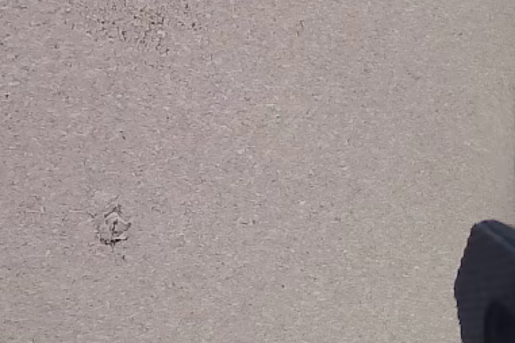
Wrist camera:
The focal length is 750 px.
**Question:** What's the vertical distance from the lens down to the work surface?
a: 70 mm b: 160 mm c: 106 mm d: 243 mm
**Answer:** d

